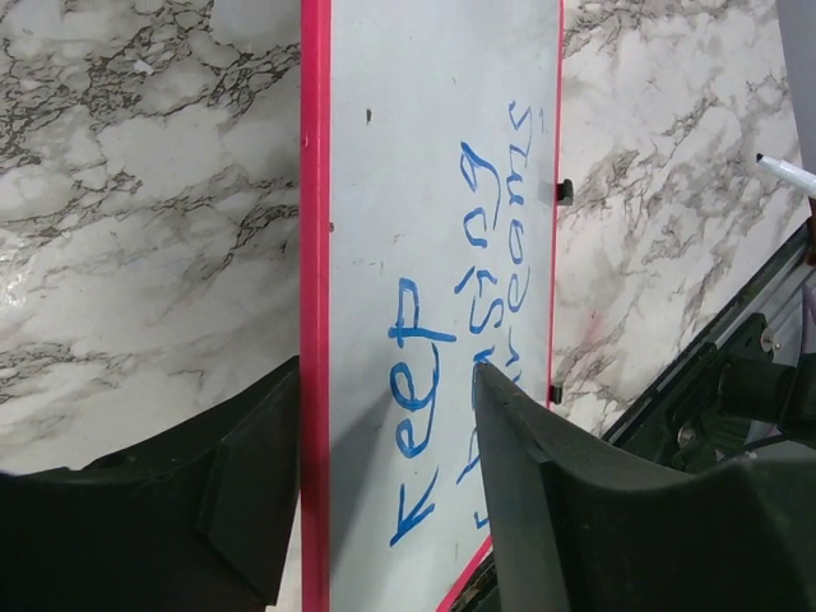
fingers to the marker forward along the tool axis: 12.8 centimeters.
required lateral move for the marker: Right.
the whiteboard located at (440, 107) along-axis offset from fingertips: 9.4 centimeters.
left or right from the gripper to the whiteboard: Right.
